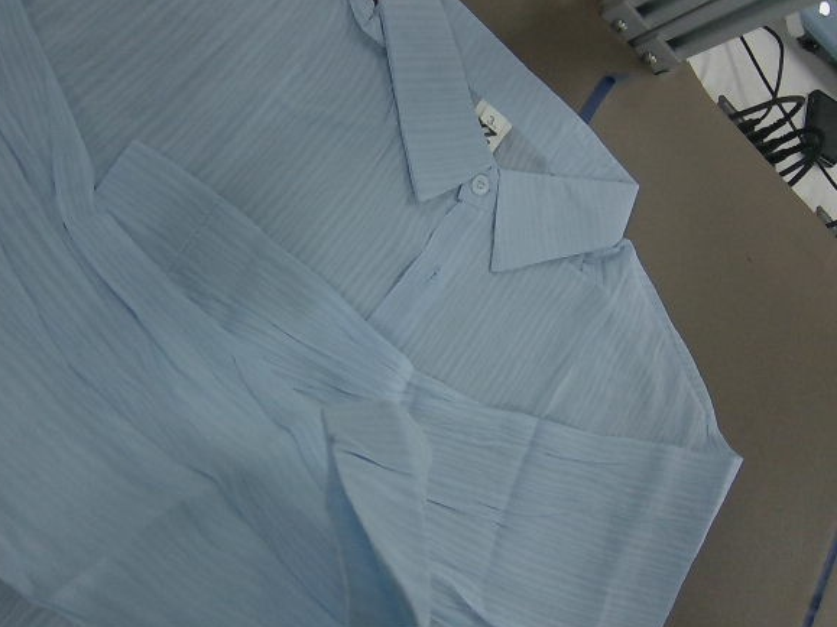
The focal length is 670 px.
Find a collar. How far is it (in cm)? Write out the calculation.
Pixel: (568, 208)
Endpoints: (386, 48), (593, 251)
Span in the image = √((593 − 386)² + (251 − 48)²) = 290 px
Real span ≈ 18.1 cm
Distance = focal length × real span ÷ span in the image = 670 × 18.1 ÷ 290 = 41.8 cm
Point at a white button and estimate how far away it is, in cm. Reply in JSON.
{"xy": [482, 182], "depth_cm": 40.3}
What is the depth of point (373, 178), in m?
0.374
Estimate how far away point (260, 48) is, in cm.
34.9
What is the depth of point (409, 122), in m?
0.381
